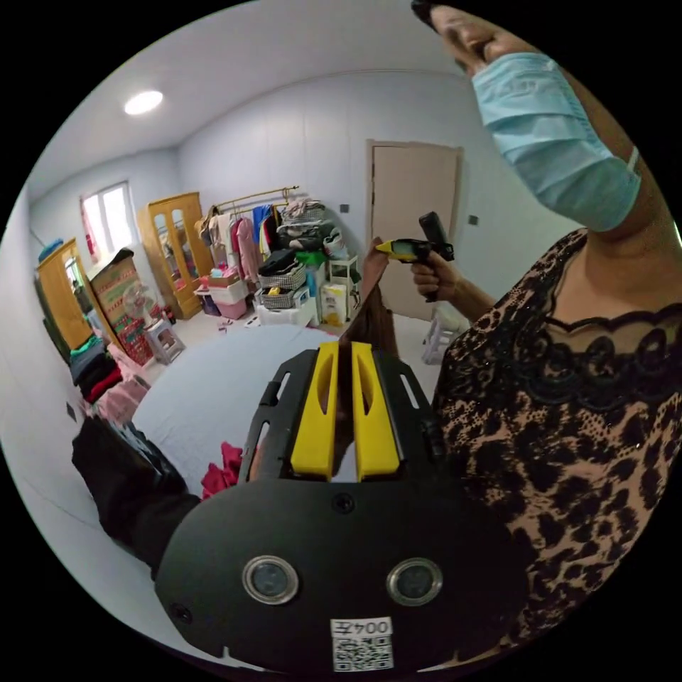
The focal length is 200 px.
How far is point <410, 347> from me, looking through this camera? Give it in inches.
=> Point <410, 347> sits about 99.2 inches away.
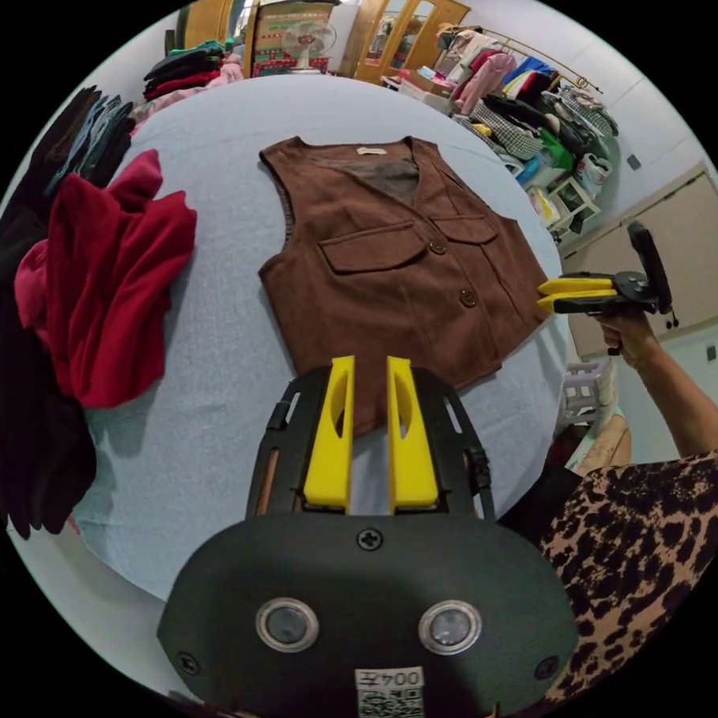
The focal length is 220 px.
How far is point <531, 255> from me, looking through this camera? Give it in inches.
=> Point <531, 255> sits about 12.9 inches away.
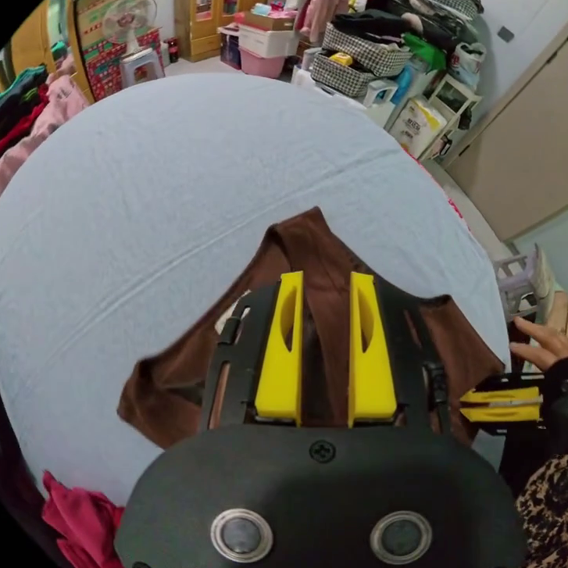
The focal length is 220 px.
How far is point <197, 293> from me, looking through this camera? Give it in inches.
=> Point <197, 293> sits about 9.6 inches away.
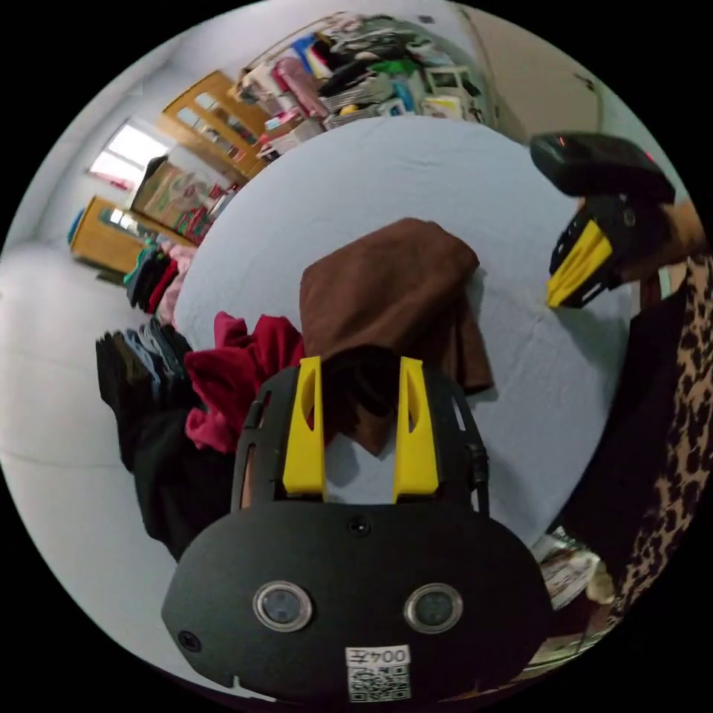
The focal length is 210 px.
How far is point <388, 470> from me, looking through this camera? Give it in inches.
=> Point <388, 470> sits about 7.9 inches away.
